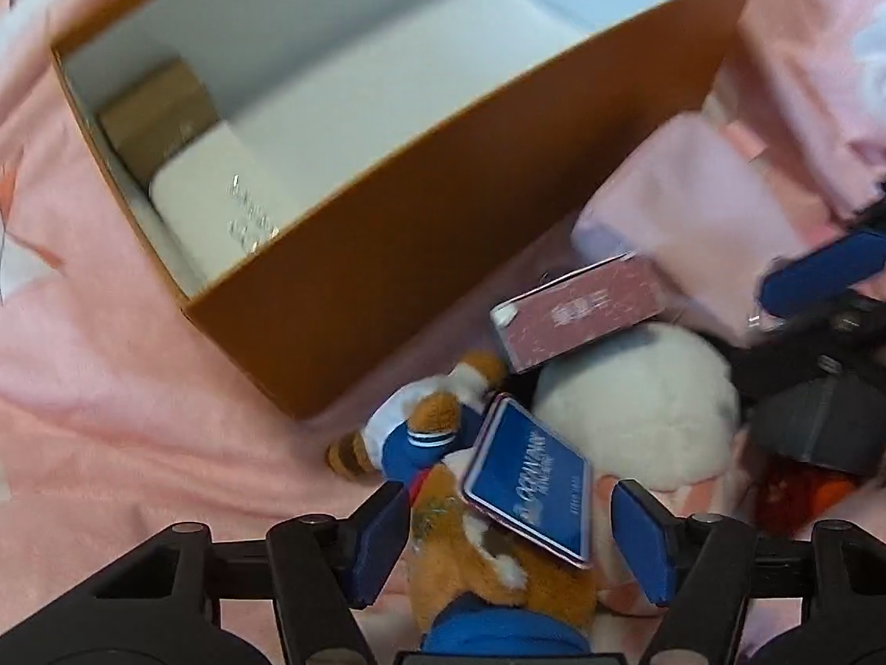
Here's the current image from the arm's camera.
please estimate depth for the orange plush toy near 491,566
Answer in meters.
approx. 0.129 meters

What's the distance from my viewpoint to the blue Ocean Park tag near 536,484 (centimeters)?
approx. 14.7 centimeters

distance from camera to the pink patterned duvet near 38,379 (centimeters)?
approx. 22.1 centimeters

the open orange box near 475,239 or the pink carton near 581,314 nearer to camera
the pink carton

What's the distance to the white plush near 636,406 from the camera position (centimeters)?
approx. 19.5 centimeters

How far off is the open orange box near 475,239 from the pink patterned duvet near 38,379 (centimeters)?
approx. 22.9 centimeters

